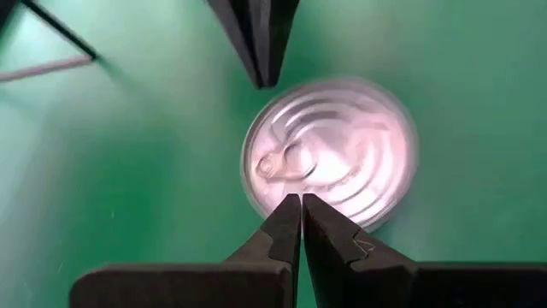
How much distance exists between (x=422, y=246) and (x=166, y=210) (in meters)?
0.16

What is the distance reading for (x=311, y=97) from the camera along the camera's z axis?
15.2 centimetres

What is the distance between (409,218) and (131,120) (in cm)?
22.5

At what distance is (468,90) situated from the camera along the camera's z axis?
0.16 meters

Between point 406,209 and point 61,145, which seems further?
point 61,145

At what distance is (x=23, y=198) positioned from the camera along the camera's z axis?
24.1cm

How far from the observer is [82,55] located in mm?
303

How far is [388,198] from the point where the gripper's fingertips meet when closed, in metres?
0.05

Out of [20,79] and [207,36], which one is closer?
[207,36]

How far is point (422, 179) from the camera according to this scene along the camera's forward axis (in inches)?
5.84

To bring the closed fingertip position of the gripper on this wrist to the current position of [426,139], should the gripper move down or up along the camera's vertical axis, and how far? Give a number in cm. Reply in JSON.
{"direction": "up", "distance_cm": 2.9}

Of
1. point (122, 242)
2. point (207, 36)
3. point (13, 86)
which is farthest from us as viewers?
point (13, 86)

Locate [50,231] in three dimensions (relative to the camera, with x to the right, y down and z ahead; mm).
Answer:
(-178, 59, 216)

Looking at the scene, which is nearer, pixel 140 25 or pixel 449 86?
pixel 449 86

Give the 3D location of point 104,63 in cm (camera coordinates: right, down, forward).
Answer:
(-17.8, -9.6, 28.4)

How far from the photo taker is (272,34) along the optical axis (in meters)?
0.15

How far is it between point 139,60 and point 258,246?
0.27 metres

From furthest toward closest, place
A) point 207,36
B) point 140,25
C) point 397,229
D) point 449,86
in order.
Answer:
point 140,25, point 207,36, point 449,86, point 397,229

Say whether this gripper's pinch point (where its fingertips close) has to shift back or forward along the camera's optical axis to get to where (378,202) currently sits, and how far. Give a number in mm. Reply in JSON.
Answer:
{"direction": "forward", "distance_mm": 21}

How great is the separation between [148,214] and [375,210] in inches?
5.97

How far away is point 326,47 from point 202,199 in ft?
0.46

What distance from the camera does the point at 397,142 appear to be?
138mm

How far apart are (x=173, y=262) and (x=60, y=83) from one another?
25.3 cm

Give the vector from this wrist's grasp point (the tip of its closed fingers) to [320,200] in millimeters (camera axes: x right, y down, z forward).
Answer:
(5, -4, -13)

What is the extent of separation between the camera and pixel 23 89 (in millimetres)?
314

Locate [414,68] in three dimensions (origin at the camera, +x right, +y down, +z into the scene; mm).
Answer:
(88, -56, 175)

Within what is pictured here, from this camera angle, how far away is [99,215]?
0.21 metres
